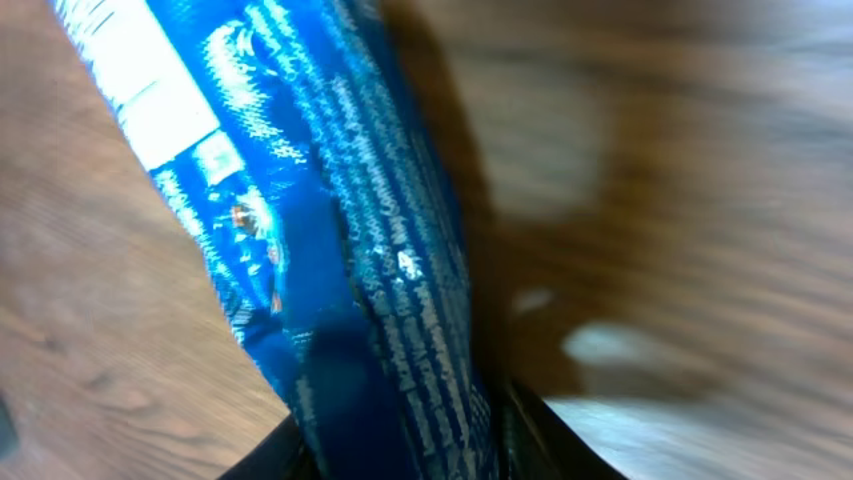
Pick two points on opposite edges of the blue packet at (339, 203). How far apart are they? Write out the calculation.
Actual size ≈ 4.6 cm
Edge pixels: (210, 275), (434, 151)
Size in pixels = √((434 − 210)² + (275 − 151)²) = 256 px
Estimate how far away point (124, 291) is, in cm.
15.8
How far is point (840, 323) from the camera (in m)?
0.07
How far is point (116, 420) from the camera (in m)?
0.20
